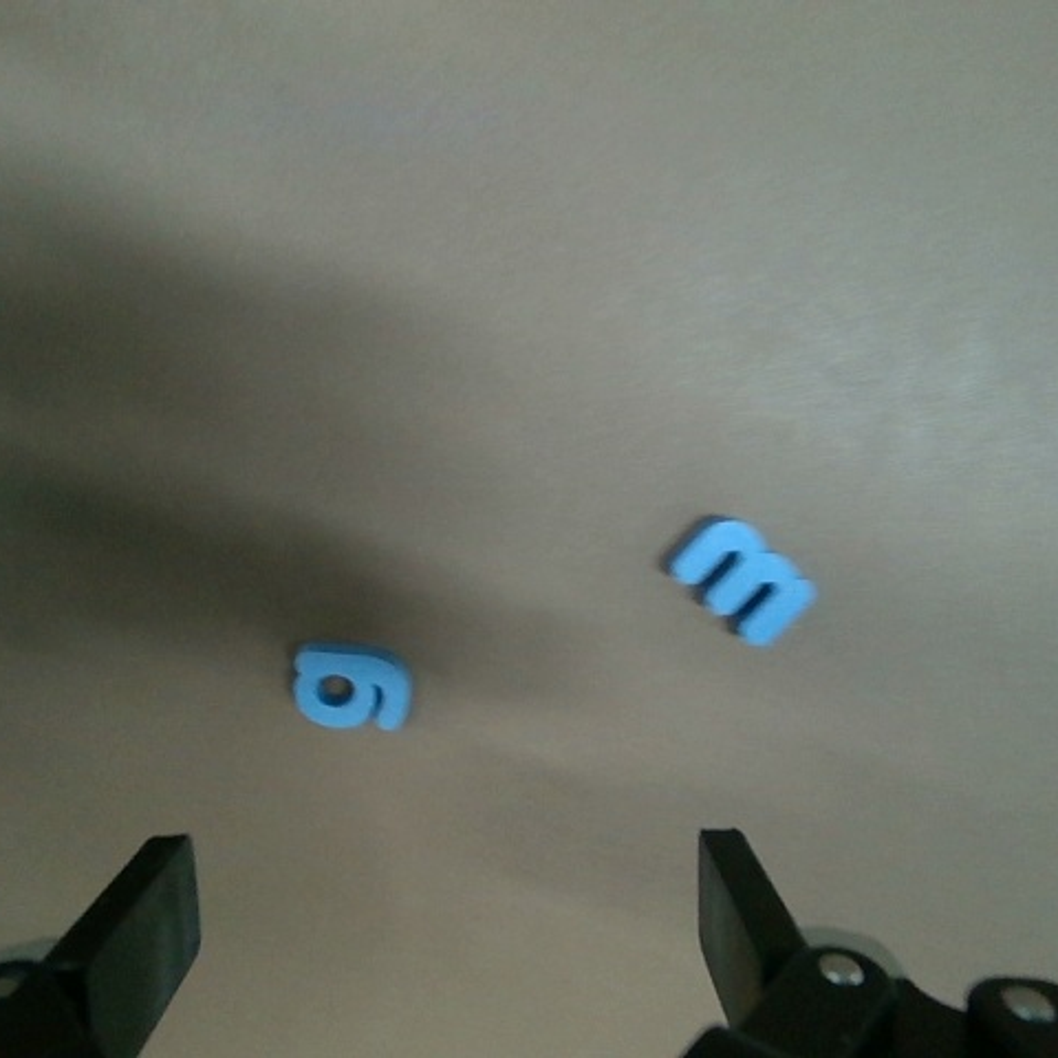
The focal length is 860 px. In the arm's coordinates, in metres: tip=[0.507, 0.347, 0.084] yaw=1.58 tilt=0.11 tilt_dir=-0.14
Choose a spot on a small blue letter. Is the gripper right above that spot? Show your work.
Small blue letter: at (375, 693)
Going straight down, the gripper lands at: (470, 666)
Offset right in the image ≈ -0.027 m
Offset up in the image ≈ -0.006 m
Image right, in the arm's axes = (cos(yaw), sin(yaw)) = (cos(1.58), sin(1.58)) = (-0.009, 1.000)
Image up, in the arm's axes = (-sin(yaw), cos(yaw)) = (-1.000, -0.009)
Move = offset right * image right + offset up * image up = -0.027 * (-0.009, 1.000) + (-0.006) * (-1.000, -0.009) = (0.006, -0.027) m
Target = tip + move = (0.507, 0.347) + (0.006, -0.027) = (0.513, 0.320) m
Length of the move = sqrt(0.006^2 + (-0.027)^2) = 0.028 m
Lined up (within 0.02 m)? 0.028 >= 0.02, so no
